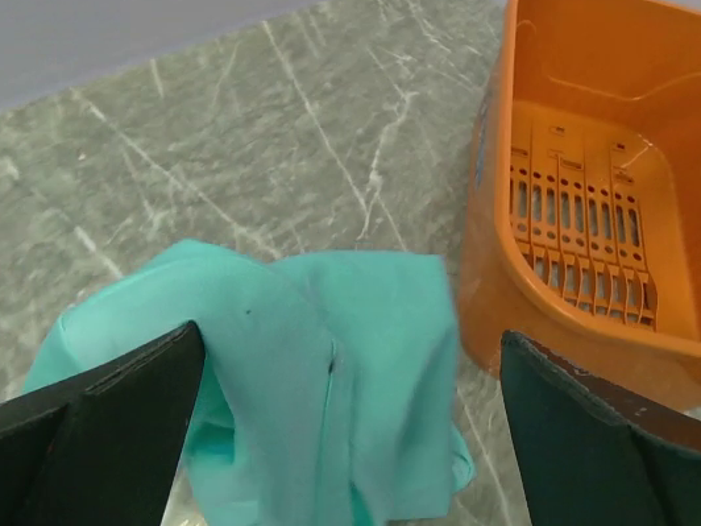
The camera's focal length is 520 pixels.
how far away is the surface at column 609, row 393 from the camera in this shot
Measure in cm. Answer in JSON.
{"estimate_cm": 9.4}
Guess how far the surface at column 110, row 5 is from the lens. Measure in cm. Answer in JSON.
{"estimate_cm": 53.1}
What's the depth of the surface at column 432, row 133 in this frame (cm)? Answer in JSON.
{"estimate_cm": 59.7}
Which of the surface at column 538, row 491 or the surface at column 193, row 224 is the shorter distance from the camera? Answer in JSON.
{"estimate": "surface at column 538, row 491"}
